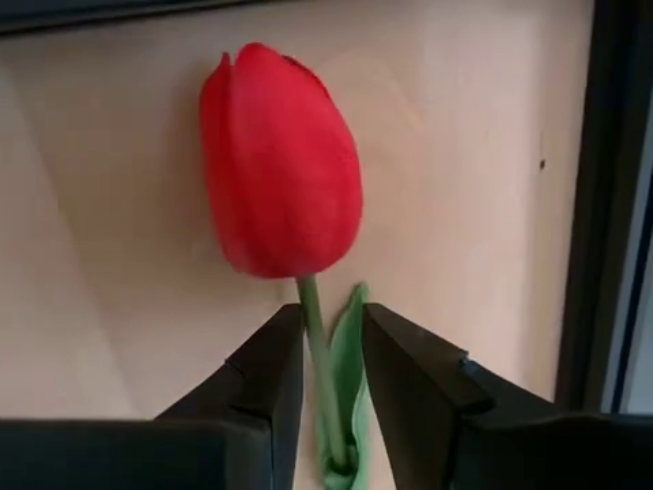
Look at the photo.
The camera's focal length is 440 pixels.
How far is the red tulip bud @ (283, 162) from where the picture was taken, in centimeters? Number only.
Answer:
8.3
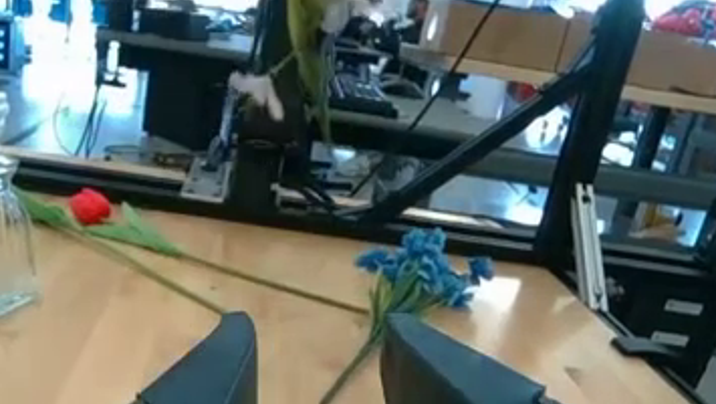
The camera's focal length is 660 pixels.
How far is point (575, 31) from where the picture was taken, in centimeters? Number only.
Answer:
249.9
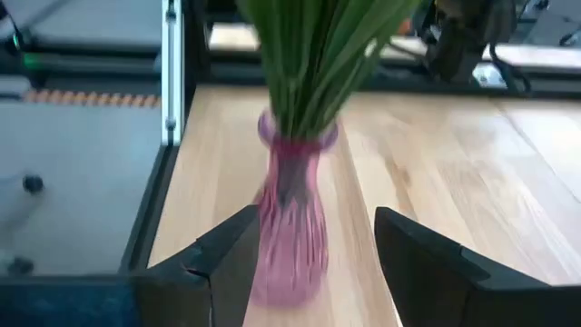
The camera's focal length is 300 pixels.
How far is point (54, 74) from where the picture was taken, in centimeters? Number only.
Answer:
35.5
